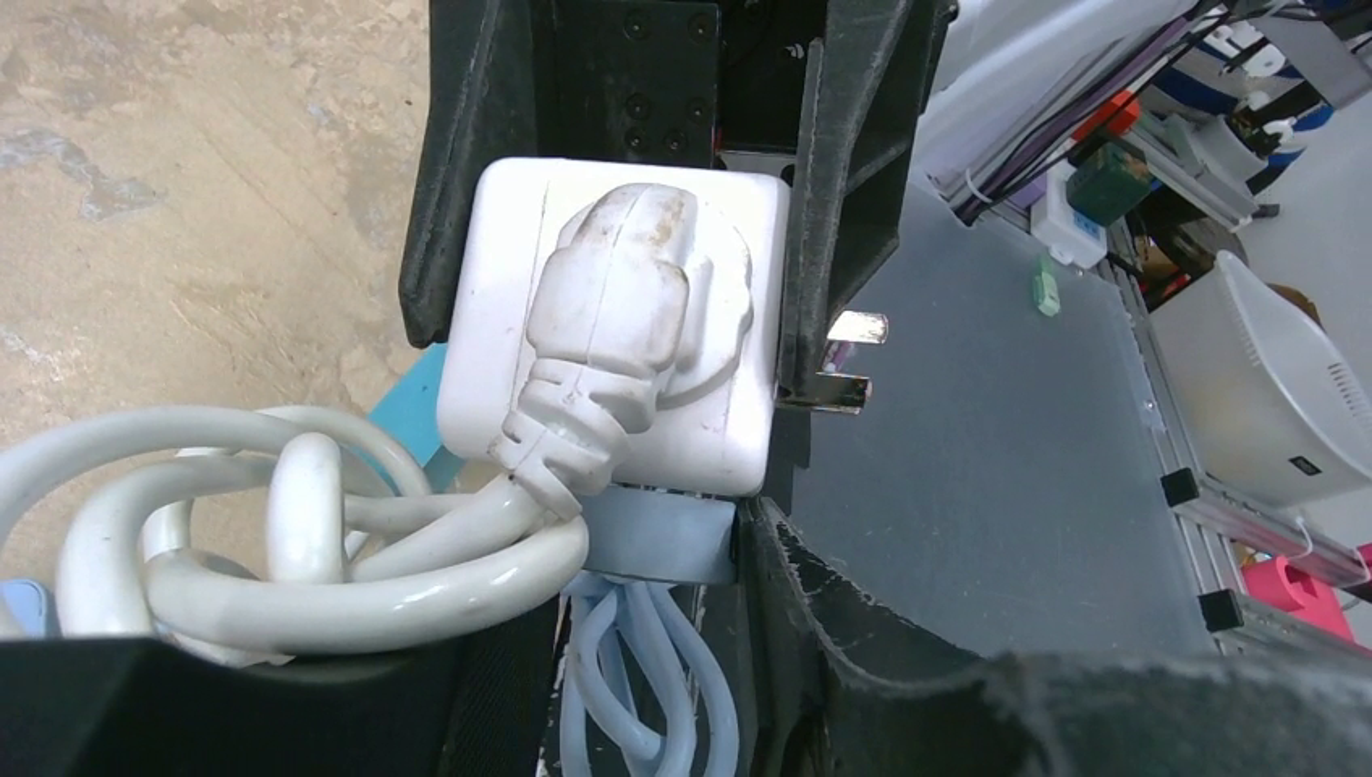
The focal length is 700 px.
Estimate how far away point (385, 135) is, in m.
0.40
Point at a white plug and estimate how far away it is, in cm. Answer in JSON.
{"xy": [612, 365], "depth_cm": 8.7}
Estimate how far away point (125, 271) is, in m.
0.29
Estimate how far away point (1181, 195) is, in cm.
111.9
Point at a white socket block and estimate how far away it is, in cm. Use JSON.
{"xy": [698, 454], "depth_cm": 10.3}
